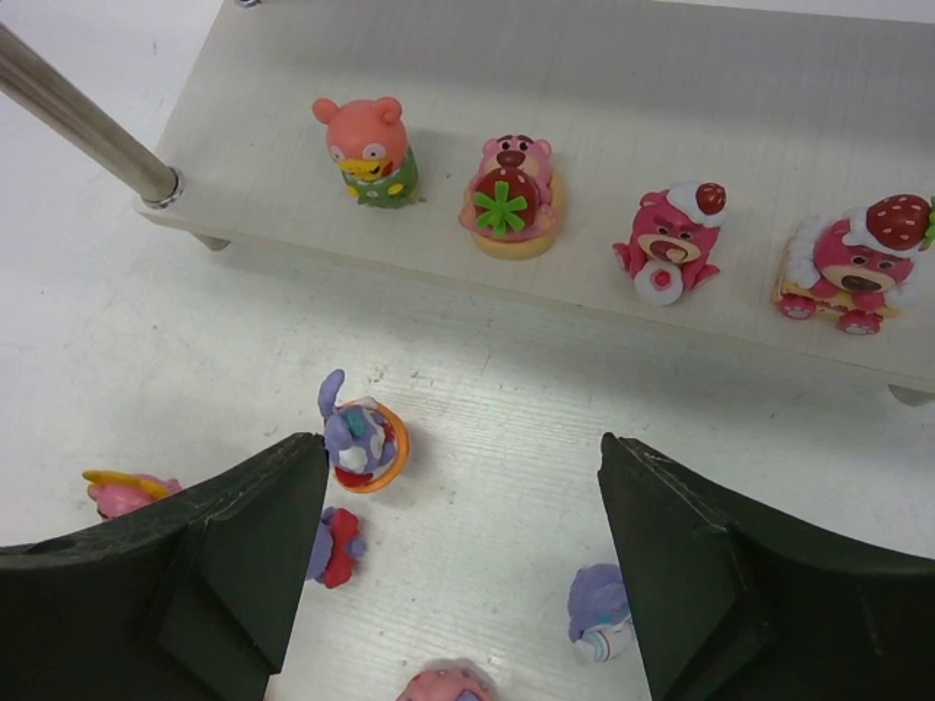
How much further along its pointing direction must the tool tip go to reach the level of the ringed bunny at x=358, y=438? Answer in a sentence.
Ignoring sideways offset, the ringed bunny at x=358, y=438 is ahead of the fingertips along the approach axis by 71 mm.
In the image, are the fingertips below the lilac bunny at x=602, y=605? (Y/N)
N.
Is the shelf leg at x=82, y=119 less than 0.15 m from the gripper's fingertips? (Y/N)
N
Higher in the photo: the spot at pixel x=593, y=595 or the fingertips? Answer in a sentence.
The fingertips are higher in the photo.
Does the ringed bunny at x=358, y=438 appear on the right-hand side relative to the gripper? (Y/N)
N
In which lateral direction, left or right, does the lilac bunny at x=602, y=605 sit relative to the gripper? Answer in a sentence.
To line up with the lilac bunny at x=602, y=605, the gripper must shift right.
